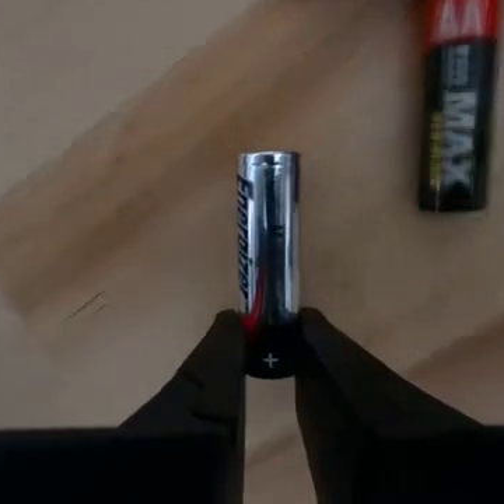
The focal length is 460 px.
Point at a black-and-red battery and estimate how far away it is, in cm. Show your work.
Location: (464, 104)
Opposite edges: (424, 105), (492, 106)
Span in the image = √((492 − 424)² + (106 − 105)²) = 68 px
True span ≈ 1.4 cm
Distance = focal length × true span / span in the image = 460 × 1.4 / 68 = 9.5 cm
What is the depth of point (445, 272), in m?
0.113
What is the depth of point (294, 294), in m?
0.103
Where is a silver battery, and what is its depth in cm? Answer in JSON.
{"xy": [269, 223], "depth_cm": 9.9}
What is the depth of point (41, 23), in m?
0.108
